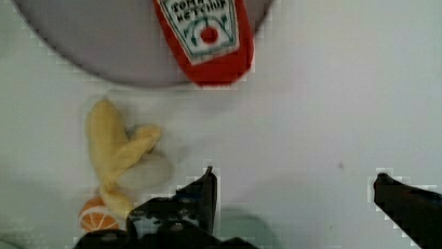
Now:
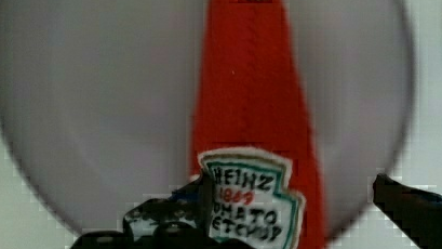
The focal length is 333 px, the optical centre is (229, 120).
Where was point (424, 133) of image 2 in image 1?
out of view
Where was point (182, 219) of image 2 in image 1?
on the gripper
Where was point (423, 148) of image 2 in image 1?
out of view
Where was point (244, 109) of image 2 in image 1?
out of view
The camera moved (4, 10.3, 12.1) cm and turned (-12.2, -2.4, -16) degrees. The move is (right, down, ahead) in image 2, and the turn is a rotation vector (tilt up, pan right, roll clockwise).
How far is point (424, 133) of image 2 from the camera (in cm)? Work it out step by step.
In image 1: out of view, so can't triangulate
Depth by eye ≈ 19.4 cm
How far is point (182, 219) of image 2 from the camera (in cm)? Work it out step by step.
In image 1: it moves with the camera, so can't triangulate
Depth by eye ≈ 10.7 cm
